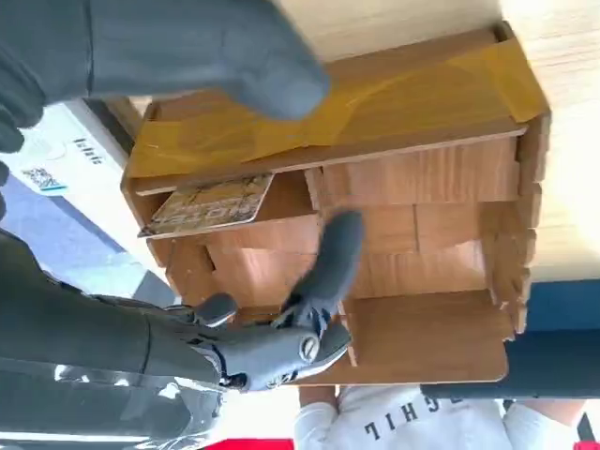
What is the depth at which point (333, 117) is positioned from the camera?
7.88 inches

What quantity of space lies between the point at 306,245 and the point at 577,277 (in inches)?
14.53

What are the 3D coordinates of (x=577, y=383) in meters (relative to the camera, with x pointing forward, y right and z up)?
(0.392, 0.262, -0.151)

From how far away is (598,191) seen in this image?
0.32 m

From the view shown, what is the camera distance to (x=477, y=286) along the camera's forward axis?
284 mm

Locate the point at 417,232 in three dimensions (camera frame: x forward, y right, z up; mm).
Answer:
(241, 69, -5)

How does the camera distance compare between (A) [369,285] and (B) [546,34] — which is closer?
(B) [546,34]

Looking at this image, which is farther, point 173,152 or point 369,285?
point 369,285

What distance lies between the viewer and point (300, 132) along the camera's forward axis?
0.20 metres

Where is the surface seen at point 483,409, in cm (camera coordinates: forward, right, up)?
(76.5, 34.1, -34.4)

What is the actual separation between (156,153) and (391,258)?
162mm

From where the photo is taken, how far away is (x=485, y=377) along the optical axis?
0.26 m

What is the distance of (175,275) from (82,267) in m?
2.23

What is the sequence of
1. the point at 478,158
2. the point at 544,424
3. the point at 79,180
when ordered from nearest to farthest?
the point at 478,158
the point at 79,180
the point at 544,424

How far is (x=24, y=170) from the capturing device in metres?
0.26

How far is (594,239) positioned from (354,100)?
1.034 ft

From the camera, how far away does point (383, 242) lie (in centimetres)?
25.1

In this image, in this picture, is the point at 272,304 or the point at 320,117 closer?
the point at 320,117

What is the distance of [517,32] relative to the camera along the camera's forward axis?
0.690 ft

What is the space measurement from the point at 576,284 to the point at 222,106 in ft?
1.44

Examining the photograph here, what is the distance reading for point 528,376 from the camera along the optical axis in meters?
0.41

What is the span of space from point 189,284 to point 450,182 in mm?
173

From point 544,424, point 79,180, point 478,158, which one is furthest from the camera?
point 544,424
